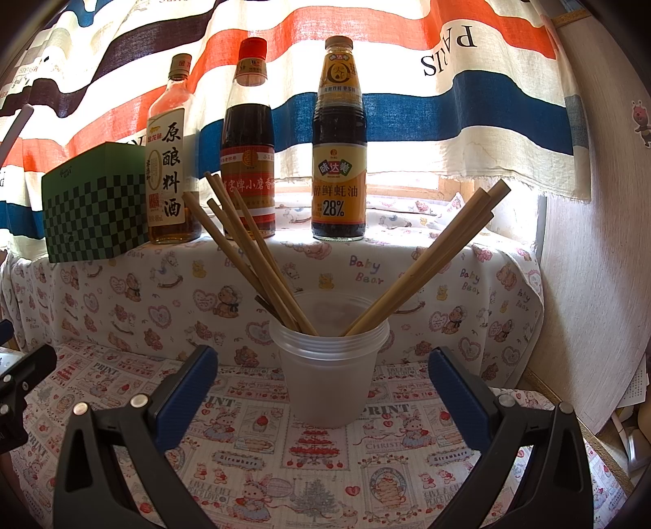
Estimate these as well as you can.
Q: Locate a printed tablecloth and estimate the distance from the camera (m). Write can't see it for anything that's not in the picture.
A: (326, 468), 0.149 m
Q: How far away from the viewer does the point at (169, 223) sit in m? Reply in plain English.
A: Roughly 0.244 m from the viewpoint.
Q: Give a pixel on the translucent plastic cup, and its distance along the optical axis in m. Write can't see it for anything that's not in the picture.
A: (330, 374), 0.168 m
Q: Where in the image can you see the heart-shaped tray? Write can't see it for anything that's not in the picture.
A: can't see it
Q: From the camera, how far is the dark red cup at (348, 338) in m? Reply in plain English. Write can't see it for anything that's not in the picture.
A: can't see it
Q: what depth is the point at (197, 401) at
(in m) Reply in plain English.
A: 0.079 m, roughly.
